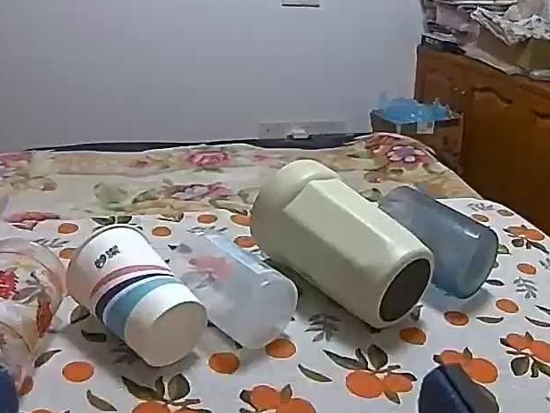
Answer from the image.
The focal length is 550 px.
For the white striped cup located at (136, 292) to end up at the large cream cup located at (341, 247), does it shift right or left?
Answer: Right.
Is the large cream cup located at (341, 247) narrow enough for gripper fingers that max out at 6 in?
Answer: Yes.
